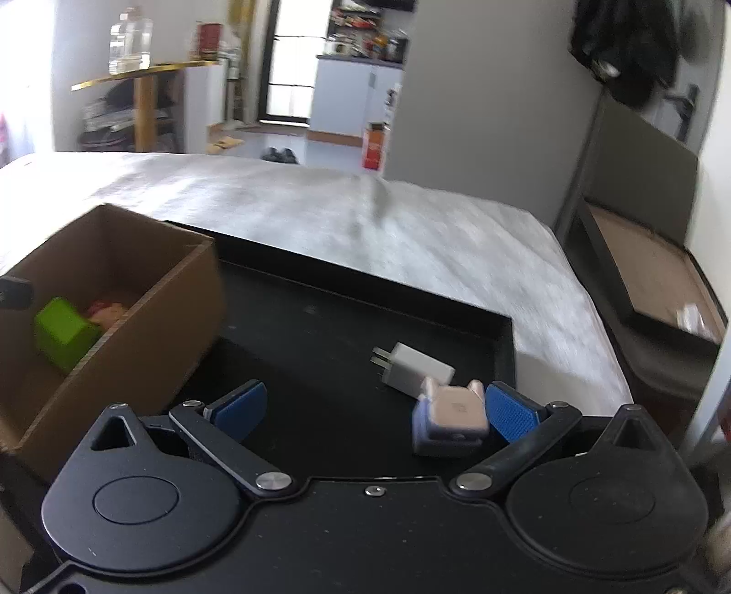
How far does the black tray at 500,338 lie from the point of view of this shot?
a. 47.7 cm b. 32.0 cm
b
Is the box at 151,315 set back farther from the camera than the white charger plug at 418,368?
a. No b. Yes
a
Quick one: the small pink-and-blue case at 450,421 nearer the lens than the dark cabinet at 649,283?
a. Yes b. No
a
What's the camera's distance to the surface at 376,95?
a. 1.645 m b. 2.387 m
b
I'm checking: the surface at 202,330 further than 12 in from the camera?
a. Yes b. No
b
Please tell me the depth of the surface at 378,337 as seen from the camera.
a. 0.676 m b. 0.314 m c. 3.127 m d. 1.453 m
b
